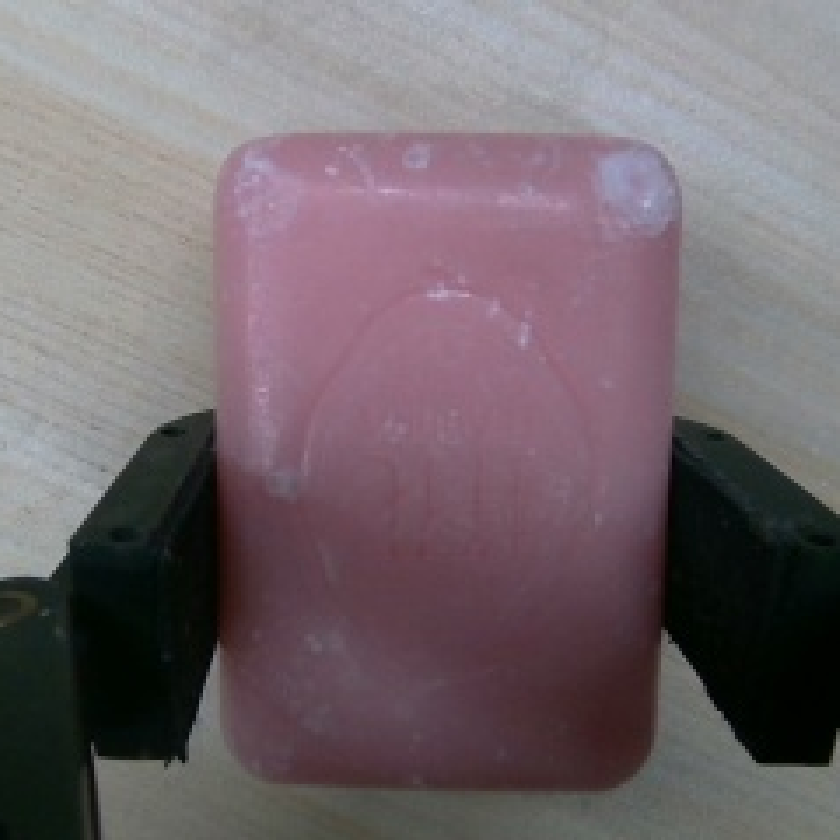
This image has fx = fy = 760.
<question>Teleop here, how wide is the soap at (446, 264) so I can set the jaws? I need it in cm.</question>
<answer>approximately 4.9cm</answer>
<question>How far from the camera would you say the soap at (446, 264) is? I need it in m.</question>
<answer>approximately 0.078m</answer>
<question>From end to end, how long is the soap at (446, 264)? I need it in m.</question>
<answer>approximately 0.071m</answer>
